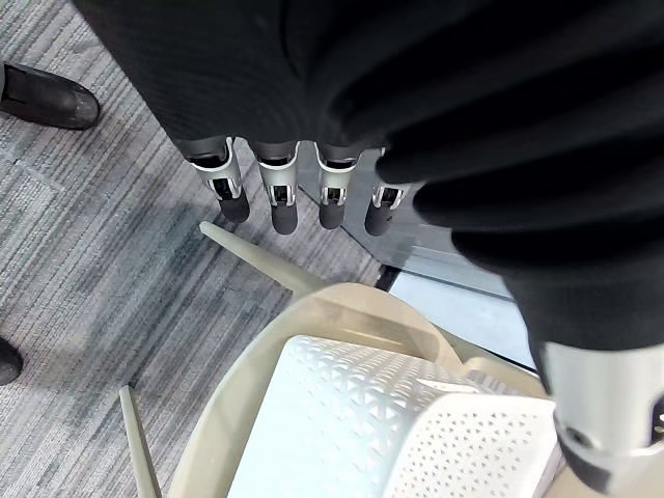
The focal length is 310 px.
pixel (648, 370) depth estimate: 84 mm.
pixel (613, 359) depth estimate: 85 mm.
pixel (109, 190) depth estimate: 516 mm.
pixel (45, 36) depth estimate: 439 mm.
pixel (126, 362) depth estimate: 580 mm.
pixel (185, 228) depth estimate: 586 mm.
